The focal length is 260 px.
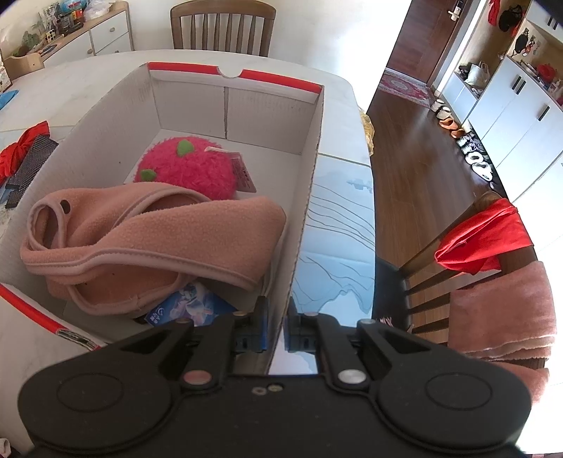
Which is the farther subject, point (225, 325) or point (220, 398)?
point (225, 325)

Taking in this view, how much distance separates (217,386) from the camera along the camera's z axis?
55 millimetres

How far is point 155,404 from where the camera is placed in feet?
0.146

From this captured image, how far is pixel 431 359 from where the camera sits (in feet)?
0.200

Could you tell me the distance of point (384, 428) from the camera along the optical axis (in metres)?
0.041

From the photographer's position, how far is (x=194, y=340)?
0.261 feet

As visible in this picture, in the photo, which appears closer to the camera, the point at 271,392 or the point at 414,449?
the point at 414,449

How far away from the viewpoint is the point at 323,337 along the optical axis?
0.082 meters

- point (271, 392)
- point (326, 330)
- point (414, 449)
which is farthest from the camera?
point (326, 330)

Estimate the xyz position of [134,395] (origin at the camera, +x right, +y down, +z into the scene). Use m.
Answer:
(-0.036, 0.035, 0.046)

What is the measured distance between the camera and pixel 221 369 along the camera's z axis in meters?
0.062

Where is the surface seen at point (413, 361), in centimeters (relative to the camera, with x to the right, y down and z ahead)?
(3.5, 3.3, 6.1)

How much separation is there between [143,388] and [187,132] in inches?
13.11

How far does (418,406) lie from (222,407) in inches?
1.71

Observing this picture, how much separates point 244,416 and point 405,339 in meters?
0.058

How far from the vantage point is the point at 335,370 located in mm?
62

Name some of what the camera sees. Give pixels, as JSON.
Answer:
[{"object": "pink fleece garment", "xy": [158, 247]}, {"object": "blue packet", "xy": [190, 308]}, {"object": "fuzzy pink strawberry toy", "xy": [190, 169]}]
